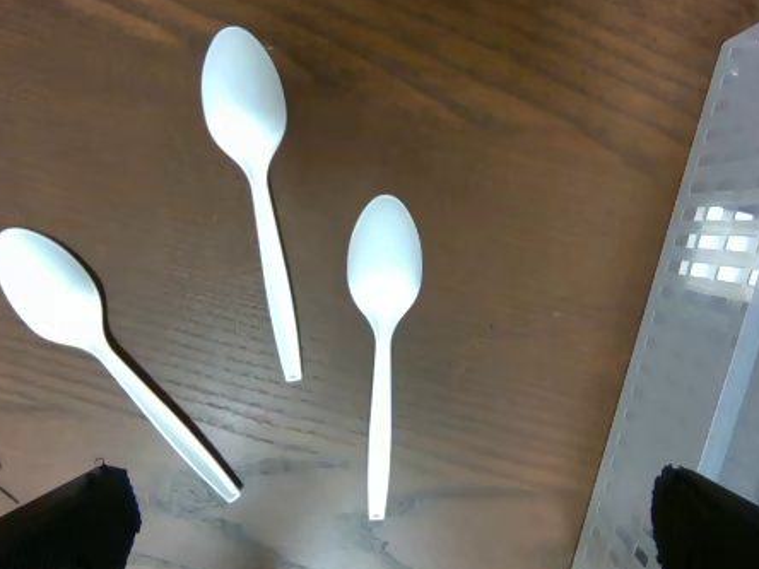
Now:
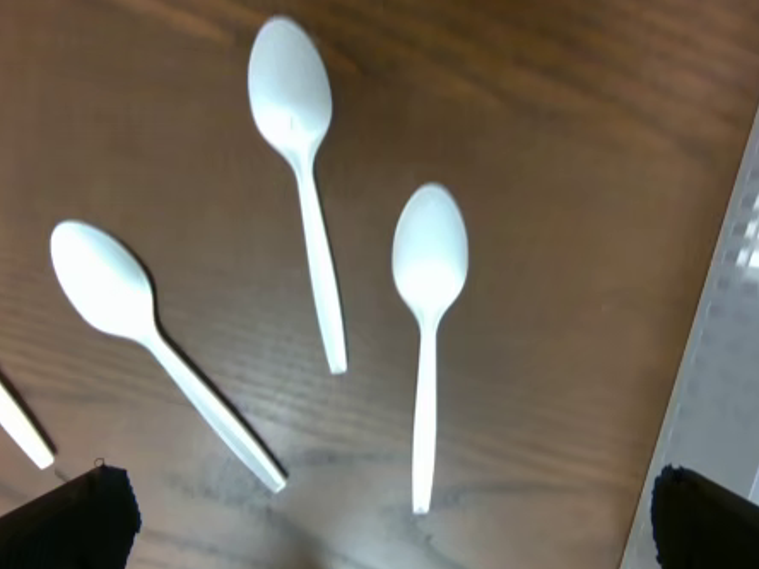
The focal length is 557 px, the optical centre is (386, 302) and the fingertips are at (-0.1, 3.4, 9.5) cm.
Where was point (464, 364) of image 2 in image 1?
[418, 370]
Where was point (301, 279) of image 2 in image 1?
[255, 286]
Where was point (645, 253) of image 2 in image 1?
[593, 263]
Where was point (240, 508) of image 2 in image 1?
[193, 520]
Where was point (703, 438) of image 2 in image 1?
[649, 441]
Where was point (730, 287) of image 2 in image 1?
[673, 296]
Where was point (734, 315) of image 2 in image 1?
[676, 322]
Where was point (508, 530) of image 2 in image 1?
[463, 535]
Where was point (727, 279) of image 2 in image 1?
[670, 288]
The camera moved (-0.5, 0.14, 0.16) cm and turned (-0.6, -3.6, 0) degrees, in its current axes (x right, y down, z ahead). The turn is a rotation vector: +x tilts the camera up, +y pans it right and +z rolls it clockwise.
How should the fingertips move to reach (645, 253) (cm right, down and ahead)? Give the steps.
In image 1: (593, 263)
Lens distortion: small
Without the rotation = (593, 263) rotated by (0.6, 3.6, 0) degrees = (634, 256)
Disparity in x = 634 − 645 = -11 px
Pixels from centre = 634 − 386 = 248 px
Depth = (focal length × move right − pixels from centre × move ahead) ÷ disparity = (557 × (-0.5) − 248 × 0.16) ÷ (-11) = (-278.5 − 39.68) ÷ (-11) = -318.18 ÷ (-11) = 28.9 cm
Right of the camera = (x − centre x) × depth ÷ focal length = (645 − 386) × 28.9 ÷ 557 = 13.4 cm
Down from the camera = (y − centre y) × depth ÷ focal length = (253 − 302) × 28.9 ÷ 557 = -2.5 cm
From the fingertips = (right, down, depth) − fingertips = (13.4, -2.5, 28.9) − (-0.1, 3.4, 9.5) = (13.5, -5.9, 19.4) cm
Between the fingers? no
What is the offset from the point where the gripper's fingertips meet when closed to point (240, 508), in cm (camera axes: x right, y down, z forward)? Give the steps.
In image 1: (193, 520)
Lens distortion: small
Without the rotation = (193, 520) rotated by (0.6, 3.6, 0) degrees = (232, 509)
Disparity in x = 232 − 240 = -8 px, too small to triangulate
Estimated depth ≈ 29.1 cm
Right of the camera = (x − centre x) × depth ÷ focal length = (240 − 386) × 29.1 ÷ 557 = -7.6 cm
Down from the camera = (y − centre y) × depth ÷ focal length = (508 − 302) × 29.1 ÷ 557 = 10.8 cm
From the fingertips = (right, down, depth) − fingertips = (-7.6, 10.8, 29.1) − (-0.1, 3.4, 9.5) = (-7.5, 7.4, 19.6) cm
Between the fingers? no
